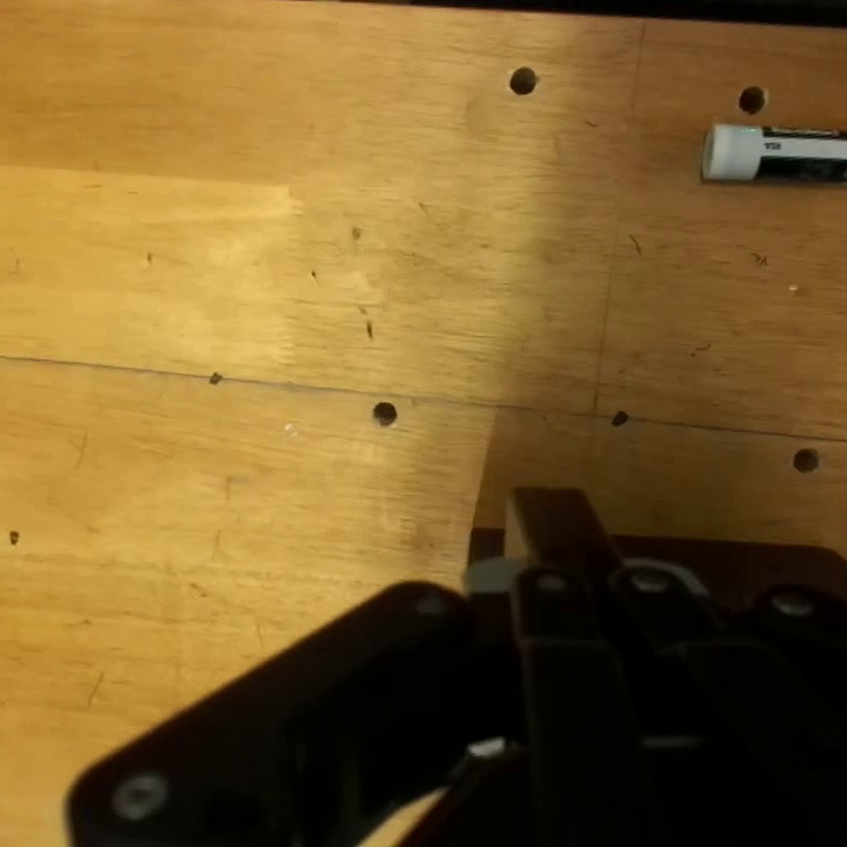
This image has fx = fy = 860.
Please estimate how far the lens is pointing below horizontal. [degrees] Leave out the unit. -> 79
